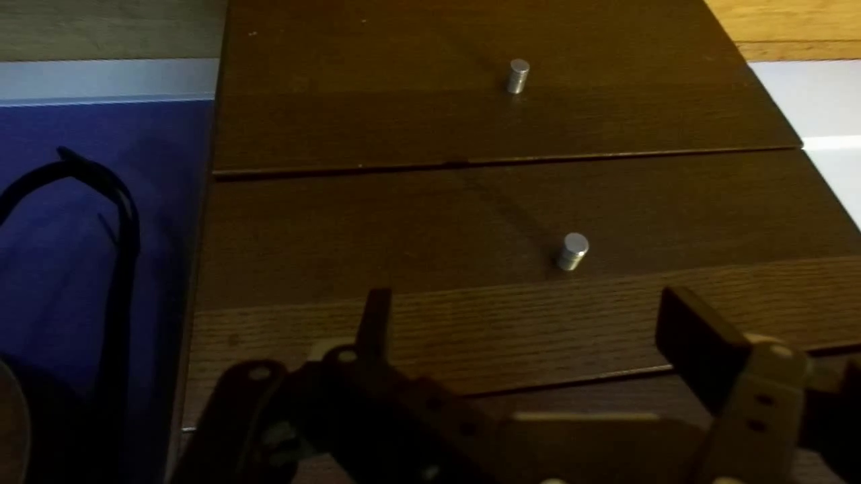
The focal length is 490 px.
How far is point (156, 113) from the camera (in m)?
0.77
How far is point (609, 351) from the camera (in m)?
0.22
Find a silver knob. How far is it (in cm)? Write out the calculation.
Location: (572, 252)
Endpoints: (567, 271), (579, 233)
Apparent size = sqrt((579 - 567)**2 + (271 - 233)**2) = 40 px
Actual size ~ 1.9 cm
Distance = focal length * actual size / apparent size = 490 * 1.9 / 40 = 23.3 cm
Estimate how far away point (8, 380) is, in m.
0.43
